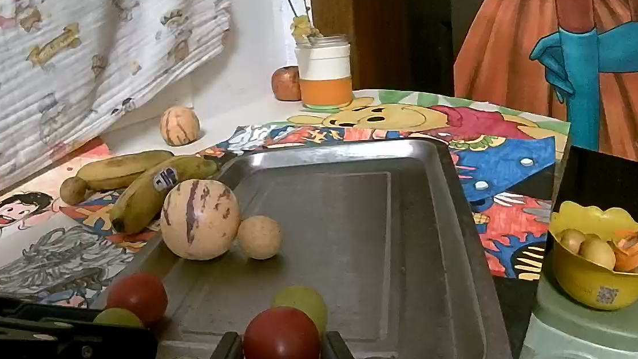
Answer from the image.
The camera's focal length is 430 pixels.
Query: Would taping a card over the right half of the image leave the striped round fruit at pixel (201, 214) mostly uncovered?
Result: yes
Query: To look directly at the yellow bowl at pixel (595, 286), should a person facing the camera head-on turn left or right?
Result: left
